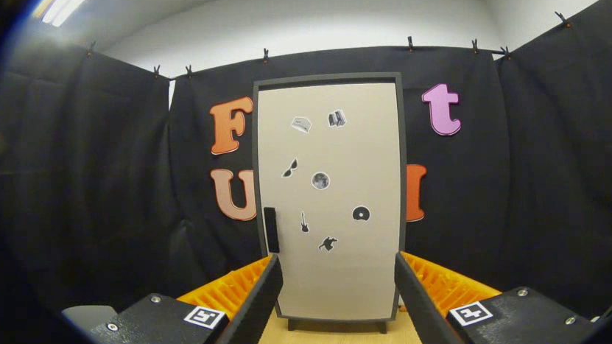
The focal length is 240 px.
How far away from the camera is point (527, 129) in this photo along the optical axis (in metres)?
0.751

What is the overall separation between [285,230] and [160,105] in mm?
1200

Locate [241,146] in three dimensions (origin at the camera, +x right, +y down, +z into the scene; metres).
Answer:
(-0.327, -0.143, 1.172)

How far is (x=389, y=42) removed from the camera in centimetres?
119.6

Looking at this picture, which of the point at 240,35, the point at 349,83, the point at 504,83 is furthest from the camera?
the point at 240,35

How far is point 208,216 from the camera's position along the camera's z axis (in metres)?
1.242

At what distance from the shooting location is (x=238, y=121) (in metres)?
1.167

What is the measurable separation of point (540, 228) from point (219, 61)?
218.6 centimetres

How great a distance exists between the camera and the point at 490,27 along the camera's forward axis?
3.351 ft

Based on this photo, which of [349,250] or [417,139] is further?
[417,139]

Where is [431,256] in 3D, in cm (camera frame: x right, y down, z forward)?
(58.7, 48.4, 98.4)

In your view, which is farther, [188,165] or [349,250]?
[188,165]

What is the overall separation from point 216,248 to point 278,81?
1117 mm

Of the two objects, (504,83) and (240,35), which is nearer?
(504,83)

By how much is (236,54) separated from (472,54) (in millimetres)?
1467

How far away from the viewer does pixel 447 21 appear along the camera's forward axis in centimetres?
110.1

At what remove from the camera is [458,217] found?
3.106ft

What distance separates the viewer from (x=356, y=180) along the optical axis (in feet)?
1.687

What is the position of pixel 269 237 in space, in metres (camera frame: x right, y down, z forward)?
(-0.090, 0.180, 0.558)

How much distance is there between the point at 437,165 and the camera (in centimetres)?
96.5

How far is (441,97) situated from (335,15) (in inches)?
38.10

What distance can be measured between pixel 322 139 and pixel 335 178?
102 mm

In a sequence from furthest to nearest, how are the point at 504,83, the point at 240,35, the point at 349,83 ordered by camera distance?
the point at 240,35
the point at 504,83
the point at 349,83
